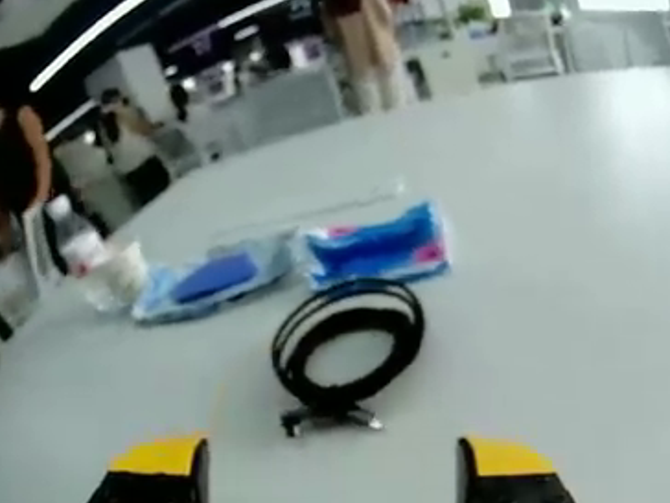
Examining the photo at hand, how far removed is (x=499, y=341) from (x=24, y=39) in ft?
14.473

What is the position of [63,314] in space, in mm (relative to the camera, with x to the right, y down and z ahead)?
(-478, 107, 562)

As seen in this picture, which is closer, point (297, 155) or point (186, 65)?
point (297, 155)

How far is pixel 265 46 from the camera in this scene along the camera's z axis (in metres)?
3.211

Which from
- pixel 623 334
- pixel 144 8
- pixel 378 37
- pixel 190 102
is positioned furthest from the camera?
pixel 144 8

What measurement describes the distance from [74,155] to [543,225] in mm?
5132

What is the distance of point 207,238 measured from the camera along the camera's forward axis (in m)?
0.608

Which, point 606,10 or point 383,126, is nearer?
point 383,126

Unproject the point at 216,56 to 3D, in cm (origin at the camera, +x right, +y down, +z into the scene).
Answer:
(-114.9, -193.0, 337.7)

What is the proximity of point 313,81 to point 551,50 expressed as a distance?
8.184 feet

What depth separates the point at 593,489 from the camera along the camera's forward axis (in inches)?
5.24

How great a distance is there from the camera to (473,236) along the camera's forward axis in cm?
36.0

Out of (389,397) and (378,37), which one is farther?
(378,37)

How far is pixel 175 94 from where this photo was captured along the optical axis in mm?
3005

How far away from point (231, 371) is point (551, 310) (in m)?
0.255

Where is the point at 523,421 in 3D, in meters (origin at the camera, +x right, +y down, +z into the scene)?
(0.106, 0.093, 0.185)

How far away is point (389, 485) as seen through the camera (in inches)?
7.14

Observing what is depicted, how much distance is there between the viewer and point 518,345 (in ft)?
0.763

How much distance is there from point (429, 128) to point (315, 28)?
295.8 centimetres

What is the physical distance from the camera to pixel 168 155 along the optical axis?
308.3 centimetres

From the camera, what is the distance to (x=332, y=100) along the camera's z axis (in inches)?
45.21

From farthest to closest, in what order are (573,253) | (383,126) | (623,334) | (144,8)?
1. (144,8)
2. (383,126)
3. (573,253)
4. (623,334)

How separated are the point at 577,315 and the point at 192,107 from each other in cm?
339.9
